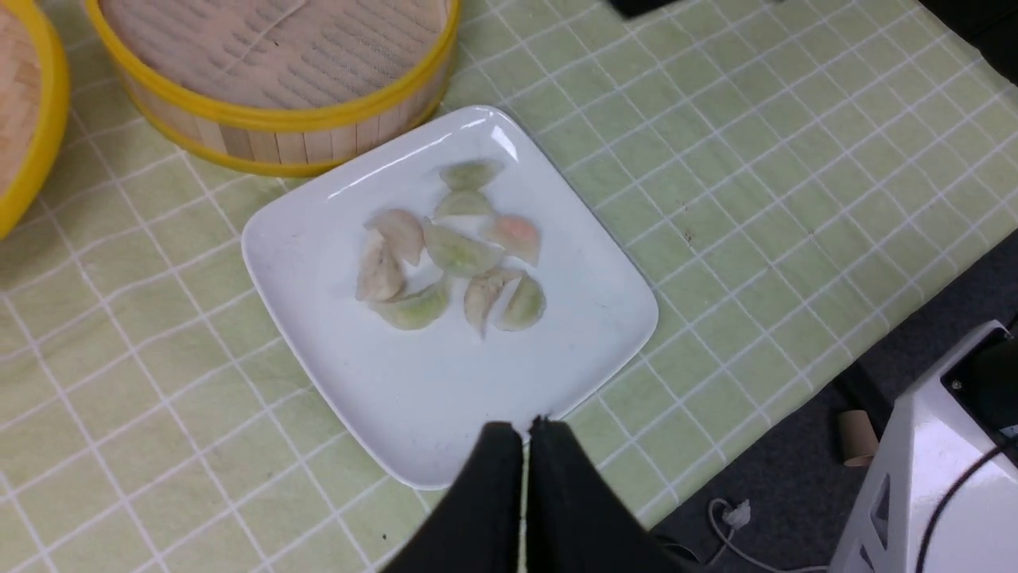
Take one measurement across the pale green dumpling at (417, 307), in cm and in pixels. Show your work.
Physical span ≈ 4.8 cm
Edge pixels: (386, 320), (449, 295)
Span in the image = √((449 - 386)² + (320 - 295)²) = 68 px
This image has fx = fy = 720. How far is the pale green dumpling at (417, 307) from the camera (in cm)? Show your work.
Depth = focal length · physical span / span in the image = 720 · 4.8 / 68 = 50.8 cm
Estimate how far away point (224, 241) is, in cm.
50.2
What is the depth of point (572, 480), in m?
0.09
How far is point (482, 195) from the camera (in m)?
0.55
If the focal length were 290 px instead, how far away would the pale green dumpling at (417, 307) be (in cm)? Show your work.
Depth = focal length · physical span / span in the image = 290 · 4.8 / 68 = 20.5 cm
